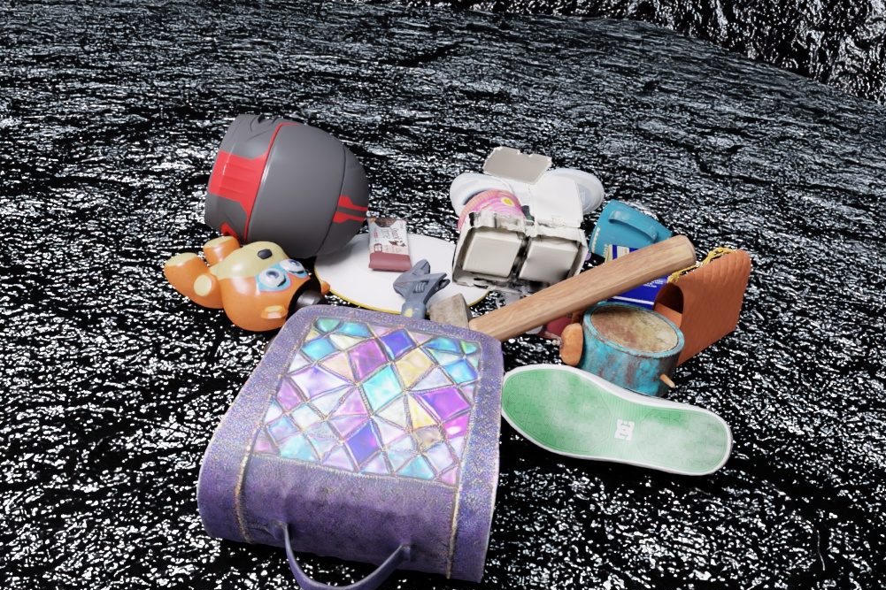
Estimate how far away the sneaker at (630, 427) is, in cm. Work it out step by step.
Edge pixels: (502, 389), (726, 461)
Physical span parallel to the image plane ≈ 23.1 cm
Span in the image = √((726 - 502)² + (461 - 389)²) = 235 px
Focal length ≈ 810 px
Distance = focal length · physical span / span in the image = 810 · 23.1 / 235 = 79.6 cm
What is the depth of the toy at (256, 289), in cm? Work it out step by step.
Edge pixels: (164, 264), (328, 291)
Physical span parallel to the image plane ≈ 18.2 cm
Span in the image = √((328 - 164)² + (291 - 264)²) = 166 px
Distance = focal length · physical span / span in the image = 810 · 18.2 / 166 = 88.8 cm
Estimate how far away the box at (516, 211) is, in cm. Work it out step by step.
Edge pixels: (450, 197), (599, 197)
Physical span parallel to the image plane ≈ 17.0 cm
Span in the image = 599 - 450 = 149 px
Distance = focal length · physical span / span in the image = 810 · 17.0 / 149 = 92.4 cm
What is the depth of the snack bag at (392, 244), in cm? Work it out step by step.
Edge pixels: (388, 217), (388, 271)
Physical span parallel to the image plane ≈ 7.1 cm
Span in the image = 271 - 217 = 54 px
Distance = focal length · physical span / span in the image = 810 · 7.1 / 54 = 106.5 cm
